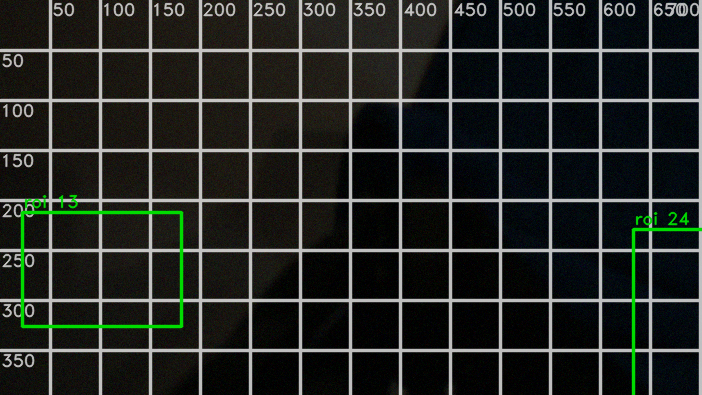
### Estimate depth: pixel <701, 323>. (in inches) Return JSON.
{"result_in": 6.2}

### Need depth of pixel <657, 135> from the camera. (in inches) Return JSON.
{"result_in": 6.0}

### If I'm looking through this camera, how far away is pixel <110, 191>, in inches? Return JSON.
{"result_in": 5.9}

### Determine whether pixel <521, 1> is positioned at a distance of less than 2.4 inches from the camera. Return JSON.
{"result": false}

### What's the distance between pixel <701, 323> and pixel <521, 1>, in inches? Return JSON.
{"result_in": 4.3}

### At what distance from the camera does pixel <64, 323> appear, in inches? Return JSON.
{"result_in": 6.0}

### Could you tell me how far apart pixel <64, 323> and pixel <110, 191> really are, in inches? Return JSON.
{"result_in": 1.5}

